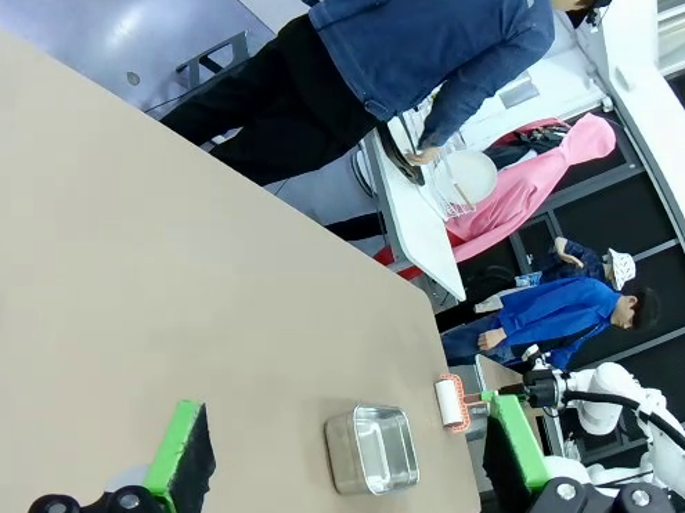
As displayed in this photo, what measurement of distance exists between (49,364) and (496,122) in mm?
5158

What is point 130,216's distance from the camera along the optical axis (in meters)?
0.49

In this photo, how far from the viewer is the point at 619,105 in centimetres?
417.4

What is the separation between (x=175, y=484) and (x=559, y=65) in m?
5.54

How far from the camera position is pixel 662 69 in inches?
149.43

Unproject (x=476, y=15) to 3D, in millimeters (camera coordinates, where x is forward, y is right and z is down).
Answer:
(986, 292, -527)

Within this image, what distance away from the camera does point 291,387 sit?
0.63 m

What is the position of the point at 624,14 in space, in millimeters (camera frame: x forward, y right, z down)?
(3196, 2212, -1921)

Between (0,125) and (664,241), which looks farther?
(664,241)

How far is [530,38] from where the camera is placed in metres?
1.01

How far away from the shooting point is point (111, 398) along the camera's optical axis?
389 millimetres

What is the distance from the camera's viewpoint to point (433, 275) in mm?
1504

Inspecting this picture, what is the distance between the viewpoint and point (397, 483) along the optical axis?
0.71 metres

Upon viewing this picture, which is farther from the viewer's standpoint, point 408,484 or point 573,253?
point 573,253

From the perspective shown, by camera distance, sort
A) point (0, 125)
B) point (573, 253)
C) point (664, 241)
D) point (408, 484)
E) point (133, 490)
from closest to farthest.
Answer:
point (133, 490) < point (0, 125) < point (408, 484) < point (573, 253) < point (664, 241)

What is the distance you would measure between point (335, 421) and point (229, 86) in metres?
0.93

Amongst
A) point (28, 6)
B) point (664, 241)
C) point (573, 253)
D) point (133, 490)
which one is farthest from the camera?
point (664, 241)

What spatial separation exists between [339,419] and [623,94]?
468.2 cm

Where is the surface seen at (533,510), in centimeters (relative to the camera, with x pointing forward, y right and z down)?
(8.7, 3.8, 5.1)

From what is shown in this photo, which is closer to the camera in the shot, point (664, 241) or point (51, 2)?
point (51, 2)

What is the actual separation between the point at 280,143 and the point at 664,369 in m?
3.87

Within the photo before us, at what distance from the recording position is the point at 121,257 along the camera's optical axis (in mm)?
462

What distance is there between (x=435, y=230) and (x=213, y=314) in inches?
50.49
